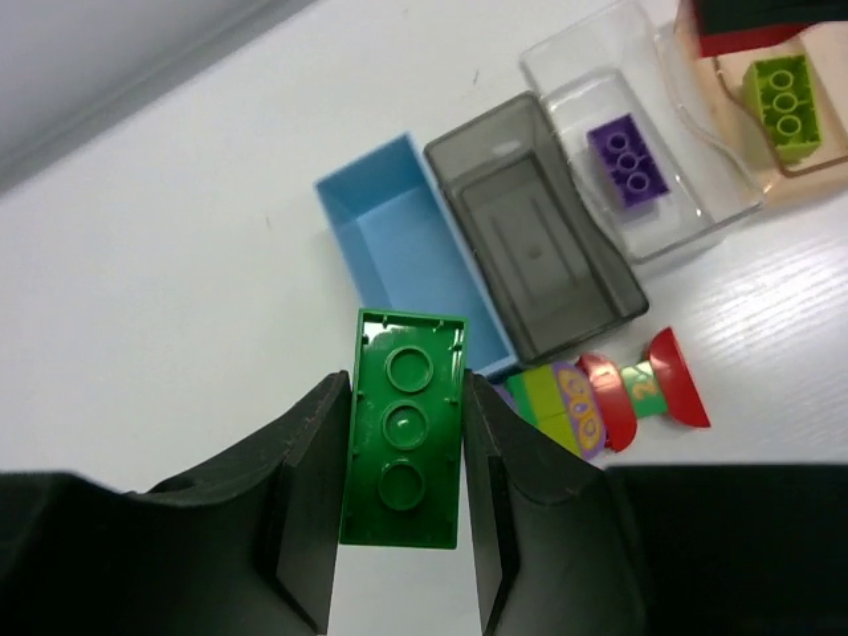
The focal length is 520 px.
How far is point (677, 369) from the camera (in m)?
0.311
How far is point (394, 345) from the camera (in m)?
0.149
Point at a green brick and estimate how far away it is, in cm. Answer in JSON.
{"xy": [402, 489], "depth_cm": 13.9}
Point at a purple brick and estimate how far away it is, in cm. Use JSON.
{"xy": [619, 146], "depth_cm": 35.7}
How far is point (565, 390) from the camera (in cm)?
32.5
